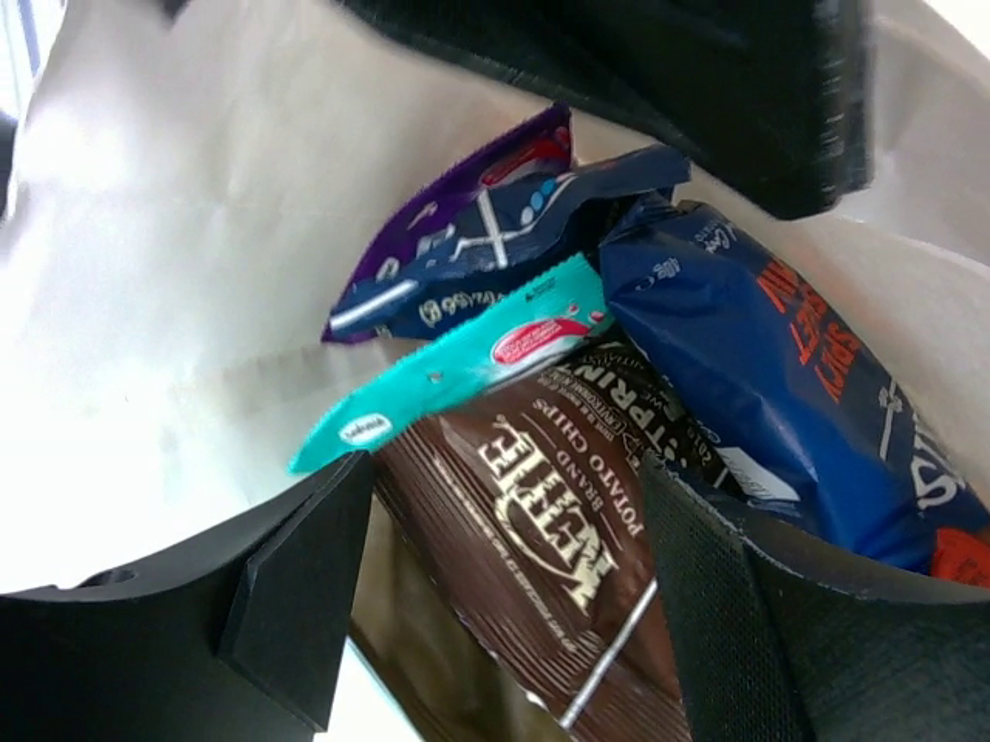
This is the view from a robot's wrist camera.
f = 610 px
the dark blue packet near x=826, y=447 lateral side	right
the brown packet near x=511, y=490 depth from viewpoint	15.3 cm
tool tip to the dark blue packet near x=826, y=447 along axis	0.9 cm
